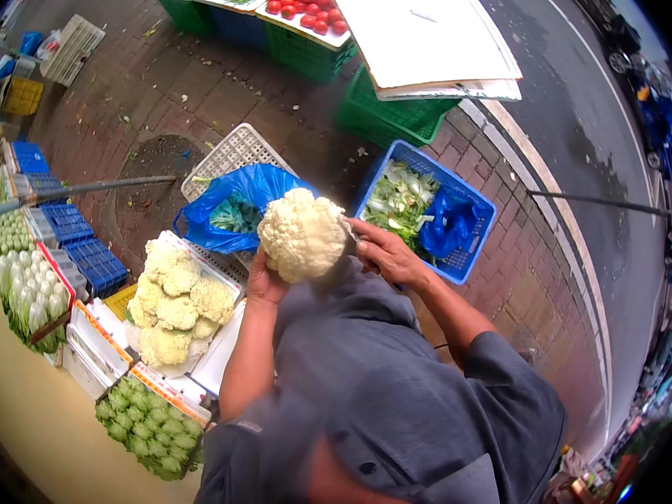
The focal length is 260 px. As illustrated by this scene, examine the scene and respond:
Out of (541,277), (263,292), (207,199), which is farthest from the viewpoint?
(541,277)

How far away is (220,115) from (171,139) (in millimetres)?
330

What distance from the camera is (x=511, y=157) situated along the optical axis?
1.346m

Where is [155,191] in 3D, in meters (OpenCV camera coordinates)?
(-1.076, -0.358, 1.235)

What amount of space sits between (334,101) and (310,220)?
3.575 ft

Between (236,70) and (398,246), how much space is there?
1.404 metres

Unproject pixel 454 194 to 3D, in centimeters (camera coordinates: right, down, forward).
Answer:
(59.2, -28.1, 116.3)

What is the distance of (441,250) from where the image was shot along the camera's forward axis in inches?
45.46

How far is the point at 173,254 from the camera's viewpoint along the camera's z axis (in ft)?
2.954

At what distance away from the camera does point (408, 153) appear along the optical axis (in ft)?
3.248

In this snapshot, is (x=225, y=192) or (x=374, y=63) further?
(x=225, y=192)

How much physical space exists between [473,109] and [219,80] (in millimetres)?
1547

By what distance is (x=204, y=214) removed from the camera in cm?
74.8

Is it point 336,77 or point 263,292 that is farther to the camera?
point 336,77

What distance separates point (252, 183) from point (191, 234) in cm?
27.0

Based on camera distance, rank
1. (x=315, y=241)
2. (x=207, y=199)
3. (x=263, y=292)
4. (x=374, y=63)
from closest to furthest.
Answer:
(x=315, y=241) < (x=263, y=292) < (x=374, y=63) < (x=207, y=199)

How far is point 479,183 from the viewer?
1.372 meters

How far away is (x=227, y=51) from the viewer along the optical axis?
3.471 ft

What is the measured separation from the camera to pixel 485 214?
107.7cm

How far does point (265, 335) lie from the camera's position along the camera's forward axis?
0.462 metres

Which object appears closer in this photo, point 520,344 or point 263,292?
point 263,292

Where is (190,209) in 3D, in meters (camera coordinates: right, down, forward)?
(-0.459, -0.131, 0.712)

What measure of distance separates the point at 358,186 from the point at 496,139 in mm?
1015
